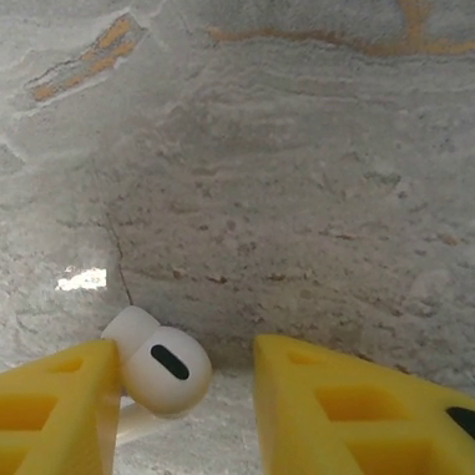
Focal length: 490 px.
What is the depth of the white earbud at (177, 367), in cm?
9.4
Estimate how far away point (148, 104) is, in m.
0.084
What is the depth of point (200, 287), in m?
0.092
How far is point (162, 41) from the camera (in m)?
0.080
